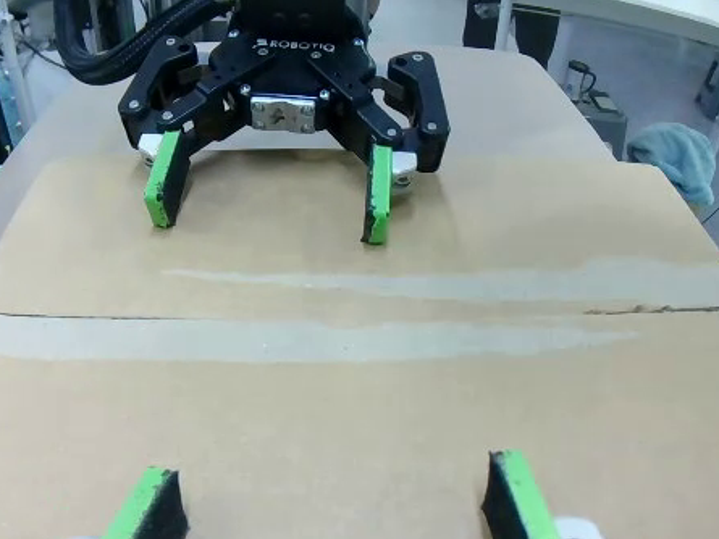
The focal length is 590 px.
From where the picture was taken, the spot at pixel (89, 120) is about 55 cm away.
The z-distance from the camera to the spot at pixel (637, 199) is 29 cm.
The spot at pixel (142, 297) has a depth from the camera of 21 cm.
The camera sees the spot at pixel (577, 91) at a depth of 169 cm.
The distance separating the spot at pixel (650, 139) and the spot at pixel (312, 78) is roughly 192 cm.
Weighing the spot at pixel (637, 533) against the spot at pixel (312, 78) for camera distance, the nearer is the spot at pixel (637, 533).
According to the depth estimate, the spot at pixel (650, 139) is 184 cm from the camera.
